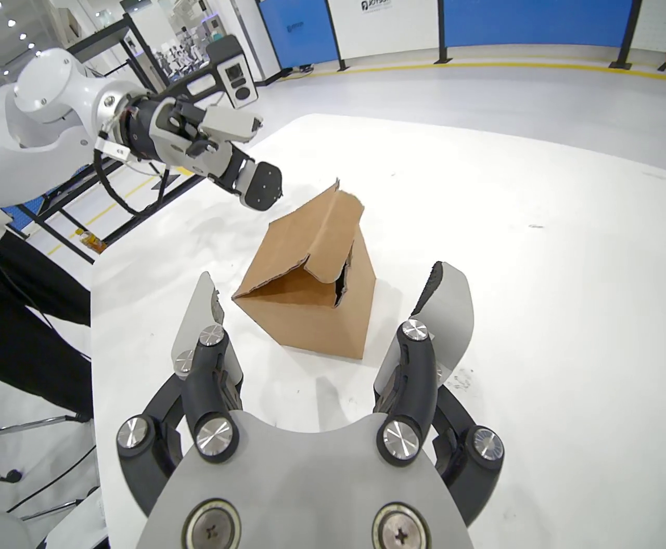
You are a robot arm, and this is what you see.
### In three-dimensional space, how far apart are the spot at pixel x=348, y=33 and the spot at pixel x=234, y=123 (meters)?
~3.398m

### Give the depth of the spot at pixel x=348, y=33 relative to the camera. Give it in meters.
~2.611m

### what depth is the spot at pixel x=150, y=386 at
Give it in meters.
~0.251m

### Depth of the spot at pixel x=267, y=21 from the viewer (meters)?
~3.095m

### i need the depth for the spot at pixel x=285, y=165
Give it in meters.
~0.468m

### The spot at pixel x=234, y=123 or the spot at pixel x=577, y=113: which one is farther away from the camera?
the spot at pixel x=577, y=113

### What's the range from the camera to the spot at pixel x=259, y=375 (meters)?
~0.222m

